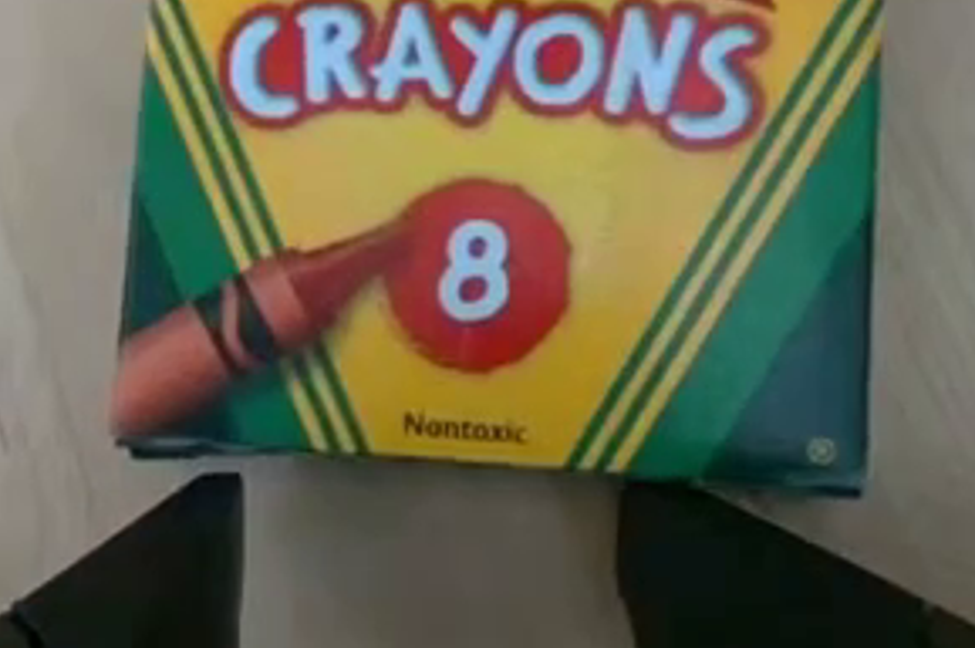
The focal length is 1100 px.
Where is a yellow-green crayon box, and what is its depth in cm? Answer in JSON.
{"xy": [507, 116], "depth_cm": 10.2}
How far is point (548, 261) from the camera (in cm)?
10.1
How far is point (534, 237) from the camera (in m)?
0.10
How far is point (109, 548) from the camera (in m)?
0.09
